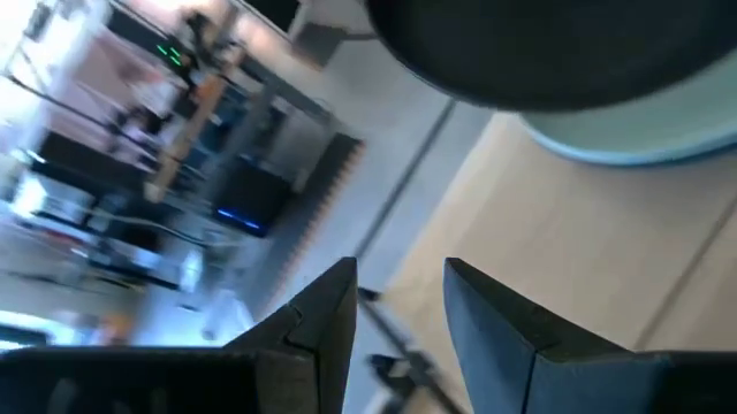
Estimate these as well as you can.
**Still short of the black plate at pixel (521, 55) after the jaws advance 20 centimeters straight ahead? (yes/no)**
No

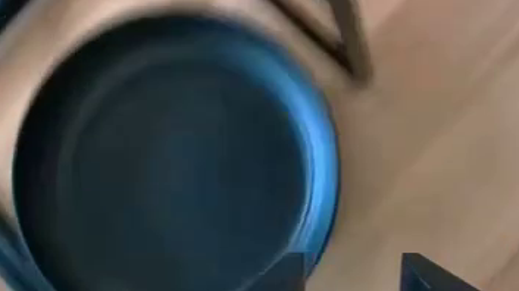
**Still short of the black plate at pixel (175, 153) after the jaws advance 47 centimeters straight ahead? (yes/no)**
No

